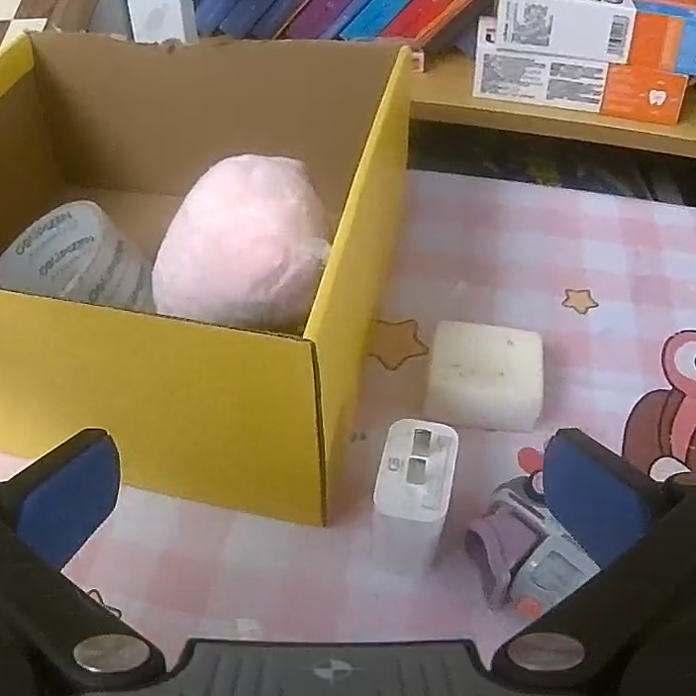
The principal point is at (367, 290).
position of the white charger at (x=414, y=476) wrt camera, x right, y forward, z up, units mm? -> 32, 260, -77
